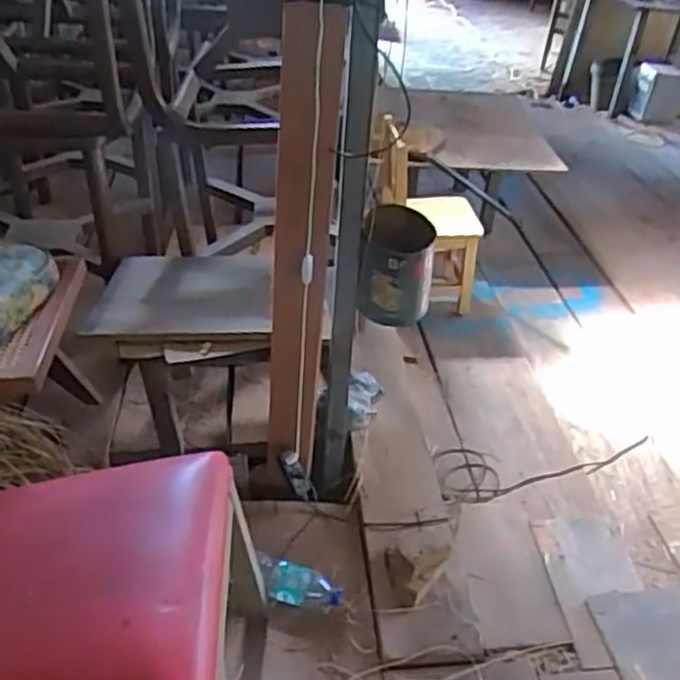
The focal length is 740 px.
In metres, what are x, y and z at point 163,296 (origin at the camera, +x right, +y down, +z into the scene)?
(-0.419, -0.102, 1.773)

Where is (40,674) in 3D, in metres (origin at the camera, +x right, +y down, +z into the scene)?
(-0.367, 0.411, 0.913)

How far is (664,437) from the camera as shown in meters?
1.99

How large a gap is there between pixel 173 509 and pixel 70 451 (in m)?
0.49

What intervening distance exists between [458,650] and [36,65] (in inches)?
78.08

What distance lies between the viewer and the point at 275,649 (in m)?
1.43

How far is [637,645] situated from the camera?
1432 millimetres

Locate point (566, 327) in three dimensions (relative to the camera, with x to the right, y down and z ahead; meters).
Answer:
(0.747, -0.041, 2.399)

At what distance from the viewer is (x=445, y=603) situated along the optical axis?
1.48 meters

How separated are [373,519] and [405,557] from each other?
0.625 feet

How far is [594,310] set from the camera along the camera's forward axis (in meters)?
2.54

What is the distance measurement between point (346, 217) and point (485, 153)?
1241 millimetres

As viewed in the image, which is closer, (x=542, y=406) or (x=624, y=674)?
(x=624, y=674)

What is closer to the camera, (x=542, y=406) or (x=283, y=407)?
(x=283, y=407)

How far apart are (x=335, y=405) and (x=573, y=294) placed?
4.273 feet

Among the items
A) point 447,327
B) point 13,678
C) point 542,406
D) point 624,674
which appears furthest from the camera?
point 447,327

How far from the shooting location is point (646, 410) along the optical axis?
2075 mm

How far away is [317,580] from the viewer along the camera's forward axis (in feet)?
4.90

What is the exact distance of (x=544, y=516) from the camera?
1722mm

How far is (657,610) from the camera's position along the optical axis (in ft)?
4.92

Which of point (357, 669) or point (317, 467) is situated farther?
point (317, 467)

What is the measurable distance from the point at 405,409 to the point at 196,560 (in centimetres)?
101.0

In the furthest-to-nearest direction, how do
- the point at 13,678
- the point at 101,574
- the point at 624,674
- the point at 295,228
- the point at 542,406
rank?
the point at 542,406
the point at 295,228
the point at 624,674
the point at 101,574
the point at 13,678
